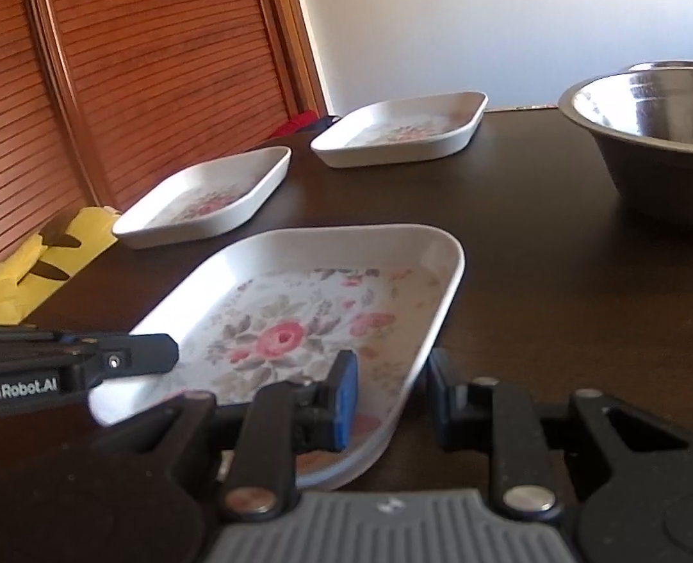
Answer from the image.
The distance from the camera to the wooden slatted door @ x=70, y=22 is 28in.
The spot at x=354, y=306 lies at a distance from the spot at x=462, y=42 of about 82in.
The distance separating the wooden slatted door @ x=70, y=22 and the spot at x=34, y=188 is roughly 13in.
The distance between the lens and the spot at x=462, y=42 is 74in.
